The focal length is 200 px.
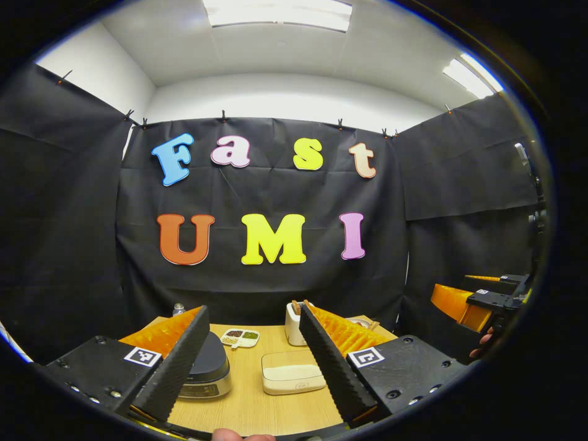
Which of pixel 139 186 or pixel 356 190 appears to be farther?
pixel 356 190

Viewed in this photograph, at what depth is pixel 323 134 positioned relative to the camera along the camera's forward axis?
132.0 cm

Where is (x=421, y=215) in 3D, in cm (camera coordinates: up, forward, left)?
(4.3, 130.5, -99.3)

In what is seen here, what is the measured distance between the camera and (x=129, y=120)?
79.6 centimetres

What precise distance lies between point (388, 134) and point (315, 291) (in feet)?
5.178

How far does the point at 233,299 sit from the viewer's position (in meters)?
0.925

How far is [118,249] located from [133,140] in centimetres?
81.0

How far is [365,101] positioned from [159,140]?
6.202 ft

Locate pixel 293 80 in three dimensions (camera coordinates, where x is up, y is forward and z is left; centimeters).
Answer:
(151.3, 144.8, -6.9)

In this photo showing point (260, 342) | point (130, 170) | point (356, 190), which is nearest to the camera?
point (260, 342)

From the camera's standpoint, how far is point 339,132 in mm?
1372

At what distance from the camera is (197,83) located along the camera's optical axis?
1.267 m

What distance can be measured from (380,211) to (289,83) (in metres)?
1.503

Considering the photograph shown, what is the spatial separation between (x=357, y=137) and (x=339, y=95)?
658mm

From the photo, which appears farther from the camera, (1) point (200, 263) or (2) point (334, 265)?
(2) point (334, 265)

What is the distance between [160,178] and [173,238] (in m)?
0.417

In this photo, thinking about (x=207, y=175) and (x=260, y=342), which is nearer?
(x=260, y=342)

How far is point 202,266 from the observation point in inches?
36.14

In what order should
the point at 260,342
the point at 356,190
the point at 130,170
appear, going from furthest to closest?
the point at 356,190 > the point at 130,170 > the point at 260,342

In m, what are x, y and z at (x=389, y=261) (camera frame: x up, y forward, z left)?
(-0.306, 1.201, -0.653)

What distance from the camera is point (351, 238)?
118.3 centimetres

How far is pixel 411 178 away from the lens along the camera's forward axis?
1.388 meters

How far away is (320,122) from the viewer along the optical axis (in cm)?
134.0
